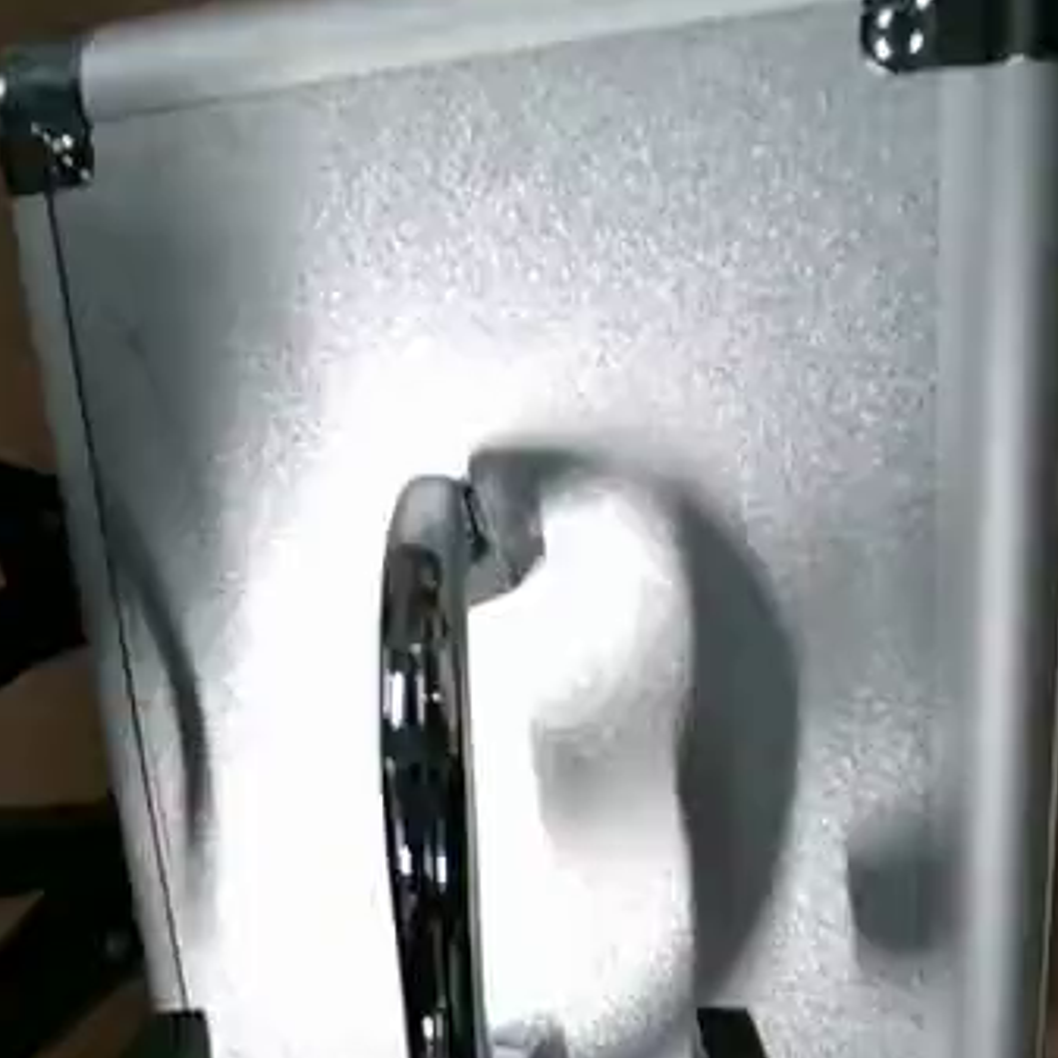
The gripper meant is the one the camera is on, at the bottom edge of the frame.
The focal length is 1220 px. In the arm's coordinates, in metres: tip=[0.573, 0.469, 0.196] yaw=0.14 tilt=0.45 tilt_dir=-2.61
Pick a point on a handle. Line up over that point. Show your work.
Handle: at (428, 871)
Where the gripper would land: (458, 1049)
Error right in the image ≈ -0.001 m
Error up in the image ≈ 0.026 m
Image right, in the arm's axes = (cos(yaw), sin(yaw)) = (cos(0.14), sin(0.14)) = (0.990, 0.140)
Image up, in the arm's axes = (-sin(yaw), cos(yaw)) = (-0.140, 0.990)
Move = error right × image right + error up × image up = -0.001 × (0.990, 0.140) + 0.026 × (-0.140, 0.990) = (-0.005, 0.026) m
Target = tip + move = (0.573, 0.469) + (-0.005, 0.026) = (0.568, 0.495) m
Distance to move = √((-0.005)² + 0.026²) = 0.026 m
Already lined up (within 0.02 m)? 0.026 ≥ 0.02, so no
